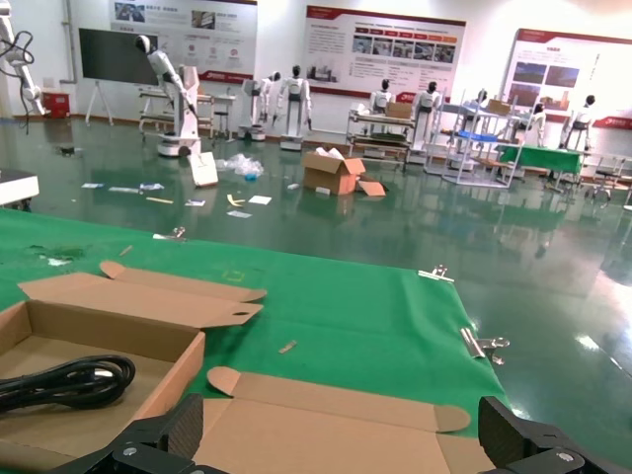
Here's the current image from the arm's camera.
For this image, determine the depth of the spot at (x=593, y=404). 157.6 cm
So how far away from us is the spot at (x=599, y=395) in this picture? 163.7 cm
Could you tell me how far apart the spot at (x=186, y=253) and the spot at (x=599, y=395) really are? 181.6 cm
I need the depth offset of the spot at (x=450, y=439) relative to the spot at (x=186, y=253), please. -40.2 cm
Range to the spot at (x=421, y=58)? 608.8 cm
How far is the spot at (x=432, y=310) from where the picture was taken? 66.6 cm
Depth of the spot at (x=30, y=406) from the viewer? 39.2 cm
